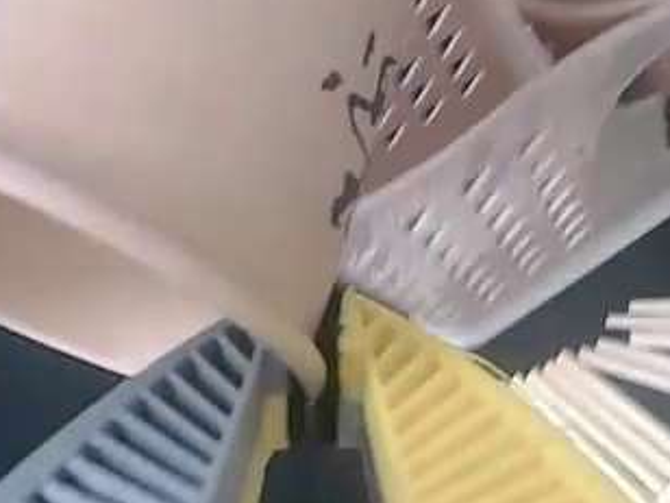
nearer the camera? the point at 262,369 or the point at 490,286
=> point at 262,369
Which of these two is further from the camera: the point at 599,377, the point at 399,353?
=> point at 599,377
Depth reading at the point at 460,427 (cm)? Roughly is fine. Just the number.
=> 10
